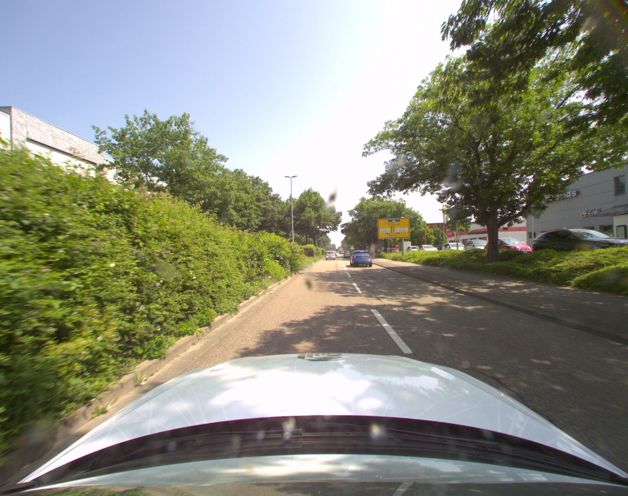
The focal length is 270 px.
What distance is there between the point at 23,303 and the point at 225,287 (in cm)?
431

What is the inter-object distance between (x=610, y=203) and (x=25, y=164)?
124 ft

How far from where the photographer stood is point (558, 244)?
1391 centimetres

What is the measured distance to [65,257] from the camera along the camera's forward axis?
8.49 feet

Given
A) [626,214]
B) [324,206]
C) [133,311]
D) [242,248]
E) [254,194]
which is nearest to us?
[133,311]

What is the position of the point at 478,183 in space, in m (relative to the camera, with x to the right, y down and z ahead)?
(8.56, -3.31, 14.19)

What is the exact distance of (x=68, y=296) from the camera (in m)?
2.57

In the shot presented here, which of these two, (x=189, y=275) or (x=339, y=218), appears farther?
(x=339, y=218)

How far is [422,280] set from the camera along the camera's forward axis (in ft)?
44.6

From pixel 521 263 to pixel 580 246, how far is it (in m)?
3.39

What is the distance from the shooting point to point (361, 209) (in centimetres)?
4767

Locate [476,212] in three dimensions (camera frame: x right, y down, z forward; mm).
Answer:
(9337, -1992, 15597)

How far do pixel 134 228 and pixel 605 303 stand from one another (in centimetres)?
985

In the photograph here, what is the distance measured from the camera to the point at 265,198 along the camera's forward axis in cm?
4989

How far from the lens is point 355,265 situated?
24.8m

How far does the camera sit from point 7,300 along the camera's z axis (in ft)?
6.65

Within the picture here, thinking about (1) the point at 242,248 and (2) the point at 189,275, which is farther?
(1) the point at 242,248

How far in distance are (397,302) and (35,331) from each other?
298 inches

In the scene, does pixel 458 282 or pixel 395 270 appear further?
pixel 395 270

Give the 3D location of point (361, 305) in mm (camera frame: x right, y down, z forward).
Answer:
(1348, 1601, 7722)

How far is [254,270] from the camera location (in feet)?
30.5

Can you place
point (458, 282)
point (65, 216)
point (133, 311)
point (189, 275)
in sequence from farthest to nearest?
point (458, 282) → point (189, 275) → point (133, 311) → point (65, 216)

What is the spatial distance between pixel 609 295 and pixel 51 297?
10932 millimetres
